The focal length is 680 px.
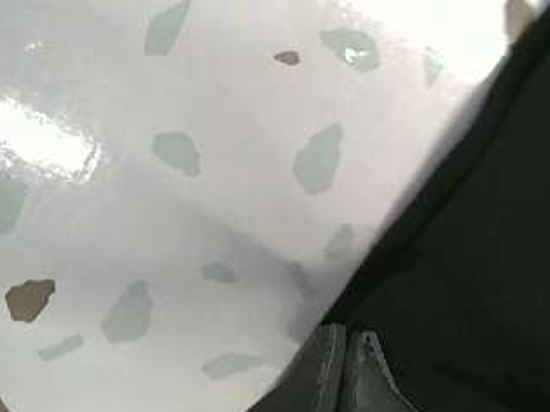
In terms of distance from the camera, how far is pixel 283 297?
166 mm

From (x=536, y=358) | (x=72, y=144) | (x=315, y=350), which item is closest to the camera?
(x=315, y=350)

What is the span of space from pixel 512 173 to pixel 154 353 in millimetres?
96

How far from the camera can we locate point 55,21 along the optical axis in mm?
143

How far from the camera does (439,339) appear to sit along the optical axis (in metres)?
0.171

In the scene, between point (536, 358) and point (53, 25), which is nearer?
point (53, 25)

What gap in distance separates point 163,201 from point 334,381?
65mm

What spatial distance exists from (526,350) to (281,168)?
0.272ft

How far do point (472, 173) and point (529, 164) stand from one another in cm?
1.5

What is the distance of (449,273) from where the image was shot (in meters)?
0.166

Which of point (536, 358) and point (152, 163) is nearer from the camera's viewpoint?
point (152, 163)

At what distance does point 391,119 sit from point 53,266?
0.082 metres

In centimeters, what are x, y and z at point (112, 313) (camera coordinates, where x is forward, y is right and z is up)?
(16.4, -3.7, -2.5)

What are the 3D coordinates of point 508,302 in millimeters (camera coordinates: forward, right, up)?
(169, 61, -25)

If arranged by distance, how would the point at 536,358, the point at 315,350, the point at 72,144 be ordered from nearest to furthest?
the point at 315,350
the point at 72,144
the point at 536,358

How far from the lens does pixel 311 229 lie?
0.161 meters

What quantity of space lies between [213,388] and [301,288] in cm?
3.4

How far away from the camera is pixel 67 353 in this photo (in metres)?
0.166

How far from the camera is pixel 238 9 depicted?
0.472ft

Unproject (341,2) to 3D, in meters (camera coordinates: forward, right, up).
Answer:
(0.144, 0.014, 0.043)

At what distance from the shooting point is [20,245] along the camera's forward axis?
157mm

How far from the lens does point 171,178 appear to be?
0.155 metres

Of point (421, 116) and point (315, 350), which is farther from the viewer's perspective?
point (421, 116)
